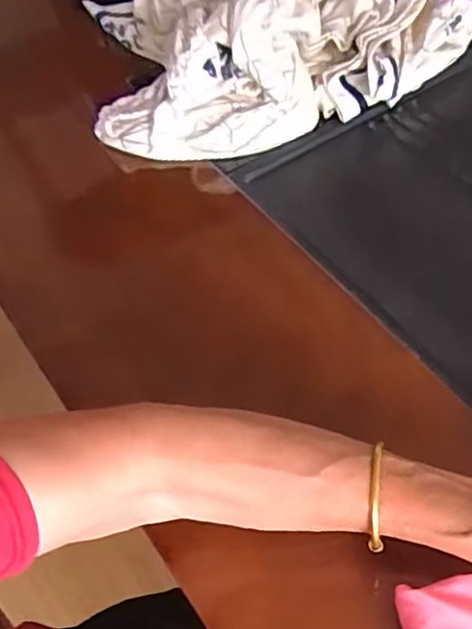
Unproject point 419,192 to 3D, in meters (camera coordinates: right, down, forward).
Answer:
(0.179, -0.111, 0.596)

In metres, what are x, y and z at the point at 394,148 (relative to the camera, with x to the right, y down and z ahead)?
(0.163, -0.158, 0.635)

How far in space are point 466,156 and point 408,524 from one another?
0.432 meters

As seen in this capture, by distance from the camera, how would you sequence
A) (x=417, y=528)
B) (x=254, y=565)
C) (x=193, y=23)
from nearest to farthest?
(x=417, y=528)
(x=254, y=565)
(x=193, y=23)

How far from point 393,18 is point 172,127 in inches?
9.45

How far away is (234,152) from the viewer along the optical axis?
2.068 ft

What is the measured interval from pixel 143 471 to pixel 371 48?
49.1 cm

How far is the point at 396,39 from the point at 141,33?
287 millimetres

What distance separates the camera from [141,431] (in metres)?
0.297

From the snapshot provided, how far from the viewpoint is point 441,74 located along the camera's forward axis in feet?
2.150

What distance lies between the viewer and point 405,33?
2.112 ft

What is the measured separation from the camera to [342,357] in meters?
0.436

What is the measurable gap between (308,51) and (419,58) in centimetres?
10.8

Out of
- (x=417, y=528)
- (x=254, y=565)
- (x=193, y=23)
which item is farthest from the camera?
(x=193, y=23)

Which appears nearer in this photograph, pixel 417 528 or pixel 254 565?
pixel 417 528

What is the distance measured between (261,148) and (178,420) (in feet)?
1.268

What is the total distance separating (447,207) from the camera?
57.1cm

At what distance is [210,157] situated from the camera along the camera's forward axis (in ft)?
2.080

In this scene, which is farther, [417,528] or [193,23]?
[193,23]

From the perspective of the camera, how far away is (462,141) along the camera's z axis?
62.1cm

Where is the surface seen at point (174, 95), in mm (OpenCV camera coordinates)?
(-47, -185, 620)

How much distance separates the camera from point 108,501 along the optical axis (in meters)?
0.287
